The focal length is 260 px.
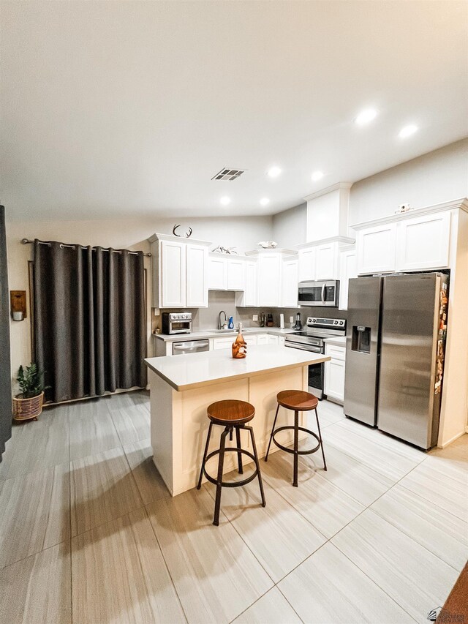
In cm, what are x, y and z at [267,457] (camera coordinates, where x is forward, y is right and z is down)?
(239, 31, 135)

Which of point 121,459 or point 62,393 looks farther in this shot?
point 62,393

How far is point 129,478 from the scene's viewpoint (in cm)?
213

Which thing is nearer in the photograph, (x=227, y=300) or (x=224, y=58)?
(x=224, y=58)

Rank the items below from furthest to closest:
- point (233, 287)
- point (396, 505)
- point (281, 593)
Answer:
point (233, 287) → point (396, 505) → point (281, 593)

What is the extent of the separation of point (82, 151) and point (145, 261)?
88.1 inches

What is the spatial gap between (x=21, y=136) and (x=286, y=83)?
1800 millimetres

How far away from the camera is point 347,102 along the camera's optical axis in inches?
80.0

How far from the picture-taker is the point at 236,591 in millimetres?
1308

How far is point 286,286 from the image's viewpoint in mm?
4832

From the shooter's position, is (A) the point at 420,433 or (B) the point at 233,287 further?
(B) the point at 233,287

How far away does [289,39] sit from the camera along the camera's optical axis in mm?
1428

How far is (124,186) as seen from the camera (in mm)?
2859

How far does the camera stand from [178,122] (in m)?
1.92

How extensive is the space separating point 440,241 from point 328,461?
7.87ft

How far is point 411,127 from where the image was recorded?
254 centimetres

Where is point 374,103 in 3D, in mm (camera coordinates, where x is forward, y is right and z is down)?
(2084, 1142, -1691)

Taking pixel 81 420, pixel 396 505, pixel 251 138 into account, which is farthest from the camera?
pixel 81 420

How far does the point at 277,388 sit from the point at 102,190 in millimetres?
2805

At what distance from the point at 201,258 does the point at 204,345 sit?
1454mm

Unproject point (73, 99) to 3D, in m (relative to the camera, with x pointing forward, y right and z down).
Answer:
(1.50, -0.94, -1.24)

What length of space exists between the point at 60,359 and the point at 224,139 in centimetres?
335

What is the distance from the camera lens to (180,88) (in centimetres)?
162
